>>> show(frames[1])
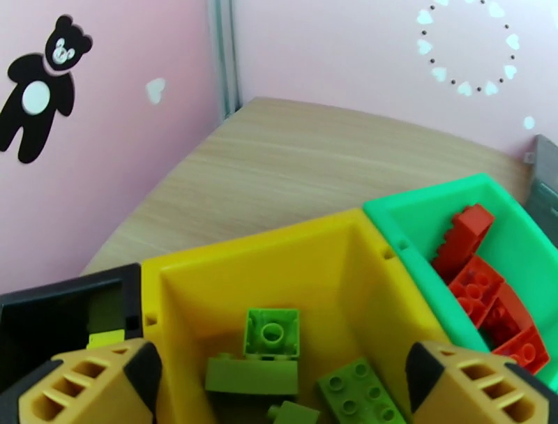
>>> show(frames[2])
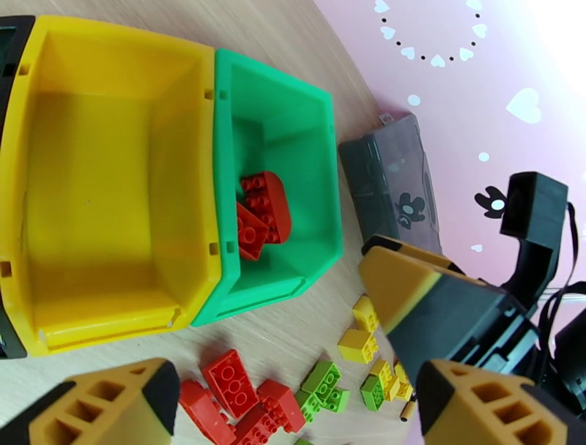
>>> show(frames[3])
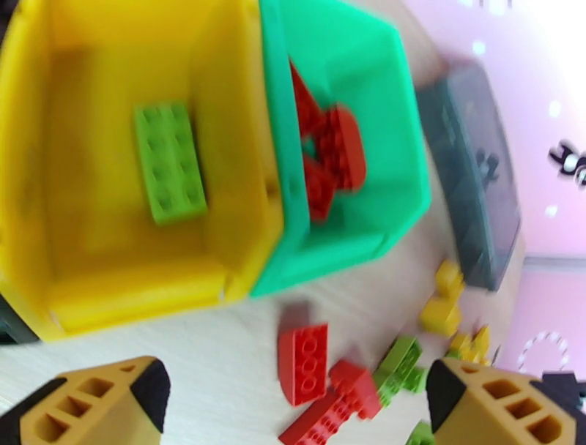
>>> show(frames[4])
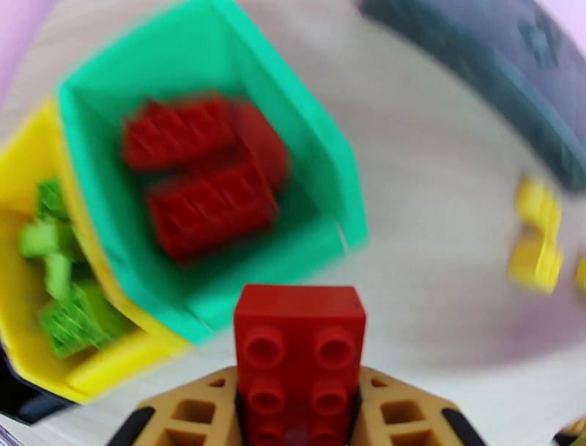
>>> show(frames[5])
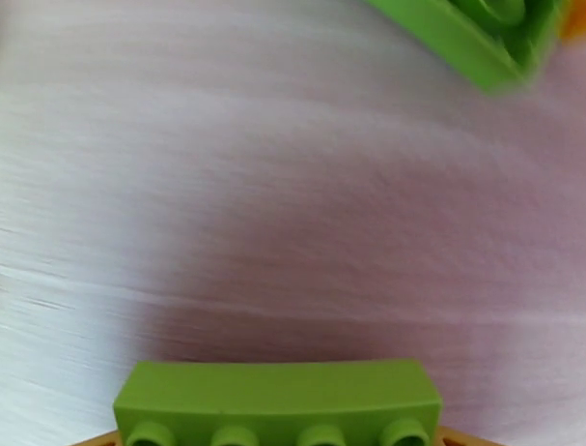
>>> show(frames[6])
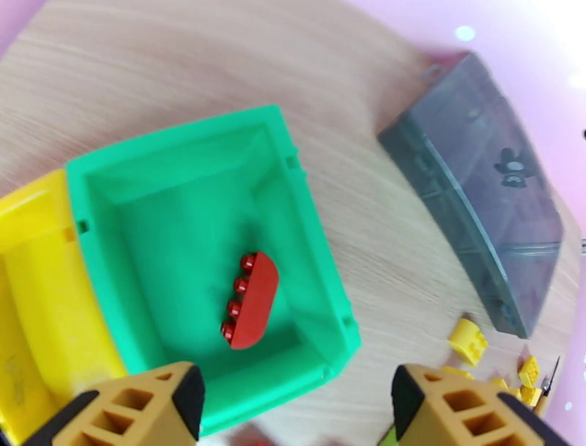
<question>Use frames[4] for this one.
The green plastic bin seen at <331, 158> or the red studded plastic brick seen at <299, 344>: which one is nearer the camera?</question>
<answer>red studded plastic brick</answer>
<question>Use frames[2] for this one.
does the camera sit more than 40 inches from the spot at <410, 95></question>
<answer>no</answer>
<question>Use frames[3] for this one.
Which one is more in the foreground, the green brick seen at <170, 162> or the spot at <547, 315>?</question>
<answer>green brick seen at <170, 162></answer>
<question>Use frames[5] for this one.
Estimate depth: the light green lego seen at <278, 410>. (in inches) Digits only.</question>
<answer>2.5</answer>
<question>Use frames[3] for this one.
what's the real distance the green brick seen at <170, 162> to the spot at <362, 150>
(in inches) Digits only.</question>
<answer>5.4</answer>
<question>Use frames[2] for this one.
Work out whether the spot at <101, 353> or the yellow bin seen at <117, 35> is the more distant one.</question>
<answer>spot at <101, 353></answer>
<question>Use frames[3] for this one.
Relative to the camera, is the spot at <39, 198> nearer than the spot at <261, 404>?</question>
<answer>yes</answer>
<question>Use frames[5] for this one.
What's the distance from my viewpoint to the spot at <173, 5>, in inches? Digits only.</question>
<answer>3.3</answer>
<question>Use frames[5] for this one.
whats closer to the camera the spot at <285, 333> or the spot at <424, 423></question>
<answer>spot at <424, 423></answer>
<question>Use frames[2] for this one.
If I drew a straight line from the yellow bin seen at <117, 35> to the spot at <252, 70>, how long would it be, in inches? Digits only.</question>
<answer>3.8</answer>
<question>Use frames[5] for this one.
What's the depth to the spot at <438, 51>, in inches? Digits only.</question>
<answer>3.2</answer>
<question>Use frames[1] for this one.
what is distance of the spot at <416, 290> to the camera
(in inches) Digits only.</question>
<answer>4.6</answer>
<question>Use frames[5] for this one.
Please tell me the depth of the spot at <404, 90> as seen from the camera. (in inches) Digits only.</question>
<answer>3.5</answer>
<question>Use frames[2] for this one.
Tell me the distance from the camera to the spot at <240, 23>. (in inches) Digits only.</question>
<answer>10.8</answer>
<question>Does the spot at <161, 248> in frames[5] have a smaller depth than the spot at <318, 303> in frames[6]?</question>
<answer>yes</answer>
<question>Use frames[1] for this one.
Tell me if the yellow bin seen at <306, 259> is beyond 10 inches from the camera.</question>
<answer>no</answer>
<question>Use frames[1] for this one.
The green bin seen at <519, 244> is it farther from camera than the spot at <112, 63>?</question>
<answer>no</answer>
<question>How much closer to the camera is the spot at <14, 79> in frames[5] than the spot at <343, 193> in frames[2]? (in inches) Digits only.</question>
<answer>12.6</answer>
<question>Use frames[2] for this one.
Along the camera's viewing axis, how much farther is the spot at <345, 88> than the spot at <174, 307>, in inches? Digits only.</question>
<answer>9.7</answer>
